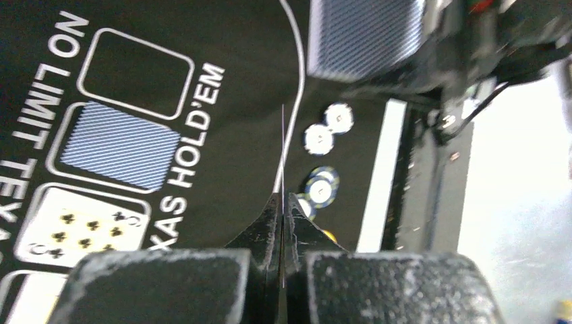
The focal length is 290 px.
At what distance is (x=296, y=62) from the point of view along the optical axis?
1.181 feet

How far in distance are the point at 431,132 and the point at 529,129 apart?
24.5 centimetres

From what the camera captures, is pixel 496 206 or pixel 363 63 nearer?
pixel 363 63

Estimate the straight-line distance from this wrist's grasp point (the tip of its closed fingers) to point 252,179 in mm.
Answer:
186

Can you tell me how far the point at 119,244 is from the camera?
10.98 inches

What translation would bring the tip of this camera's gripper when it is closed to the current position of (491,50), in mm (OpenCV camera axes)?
(92, -67, -23)

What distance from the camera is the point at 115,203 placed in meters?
0.279

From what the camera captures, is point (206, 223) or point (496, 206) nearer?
point (206, 223)

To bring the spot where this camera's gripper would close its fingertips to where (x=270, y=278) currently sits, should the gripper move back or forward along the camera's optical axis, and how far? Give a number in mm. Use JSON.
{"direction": "back", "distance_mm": 100}

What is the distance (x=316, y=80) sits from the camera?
0.368 metres

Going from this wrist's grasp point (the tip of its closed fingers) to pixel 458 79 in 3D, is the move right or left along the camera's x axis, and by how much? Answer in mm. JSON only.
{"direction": "right", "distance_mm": 81}

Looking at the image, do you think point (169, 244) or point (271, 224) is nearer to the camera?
point (271, 224)

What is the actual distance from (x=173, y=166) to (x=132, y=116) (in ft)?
0.207

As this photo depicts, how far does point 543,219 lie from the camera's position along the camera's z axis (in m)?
0.525

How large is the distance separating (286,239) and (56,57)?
0.307 metres

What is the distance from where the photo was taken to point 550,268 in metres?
0.524

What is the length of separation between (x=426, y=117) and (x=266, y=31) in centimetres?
26.3

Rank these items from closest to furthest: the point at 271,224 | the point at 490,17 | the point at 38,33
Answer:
the point at 271,224
the point at 490,17
the point at 38,33

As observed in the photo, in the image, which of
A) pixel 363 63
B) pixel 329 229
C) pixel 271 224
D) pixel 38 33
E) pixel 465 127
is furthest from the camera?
pixel 465 127

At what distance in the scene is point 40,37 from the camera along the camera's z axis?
264 mm

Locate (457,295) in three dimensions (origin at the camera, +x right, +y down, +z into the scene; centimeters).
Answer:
(1.8, 1.4, 3.1)

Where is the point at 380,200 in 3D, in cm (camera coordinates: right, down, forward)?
(12.7, 5.1, 39.8)

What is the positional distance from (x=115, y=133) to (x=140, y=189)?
0.059 m

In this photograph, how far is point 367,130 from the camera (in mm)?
394

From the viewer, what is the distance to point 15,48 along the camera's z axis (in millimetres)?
257

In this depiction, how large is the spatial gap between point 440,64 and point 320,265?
13.2 centimetres

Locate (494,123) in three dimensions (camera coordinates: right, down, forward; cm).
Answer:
(35.0, -6.7, 48.8)
